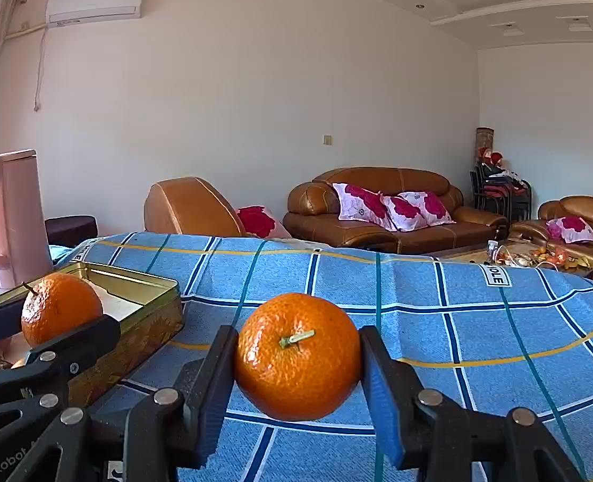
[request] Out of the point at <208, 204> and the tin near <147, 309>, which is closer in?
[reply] tin near <147, 309>
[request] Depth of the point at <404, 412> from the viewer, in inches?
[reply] 2.6
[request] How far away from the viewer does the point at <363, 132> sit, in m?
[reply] 3.066
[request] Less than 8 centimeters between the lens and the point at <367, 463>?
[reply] No.
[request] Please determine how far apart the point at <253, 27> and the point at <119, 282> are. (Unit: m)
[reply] 2.748
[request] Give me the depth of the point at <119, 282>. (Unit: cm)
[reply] 38.2
